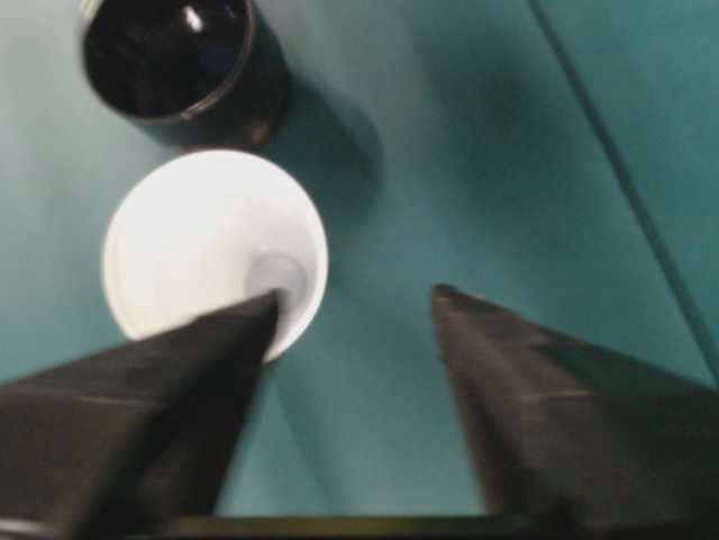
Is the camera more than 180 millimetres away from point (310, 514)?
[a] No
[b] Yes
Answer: [b] Yes
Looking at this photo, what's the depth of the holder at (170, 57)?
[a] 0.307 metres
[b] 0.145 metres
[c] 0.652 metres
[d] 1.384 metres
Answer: [a] 0.307 metres
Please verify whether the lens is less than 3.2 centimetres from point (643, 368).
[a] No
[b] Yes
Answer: [a] No
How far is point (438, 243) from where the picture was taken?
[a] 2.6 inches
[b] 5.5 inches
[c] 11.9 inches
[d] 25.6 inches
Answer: [c] 11.9 inches
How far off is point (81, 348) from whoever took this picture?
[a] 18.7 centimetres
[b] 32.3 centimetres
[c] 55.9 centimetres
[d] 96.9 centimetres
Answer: [b] 32.3 centimetres
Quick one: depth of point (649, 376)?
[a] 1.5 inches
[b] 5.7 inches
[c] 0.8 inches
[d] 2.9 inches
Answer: [d] 2.9 inches
